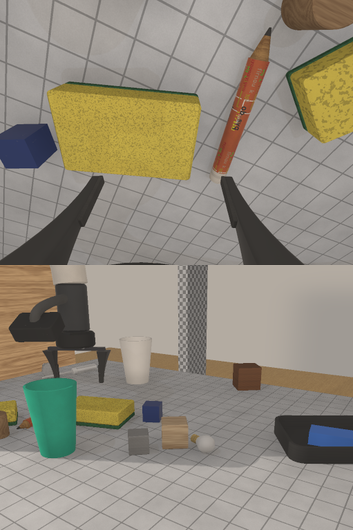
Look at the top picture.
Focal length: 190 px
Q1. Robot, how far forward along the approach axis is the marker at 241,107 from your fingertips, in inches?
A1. The marker at 241,107: 1.9 in.

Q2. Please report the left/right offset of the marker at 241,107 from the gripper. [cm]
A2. 5.9 cm right, more or less.

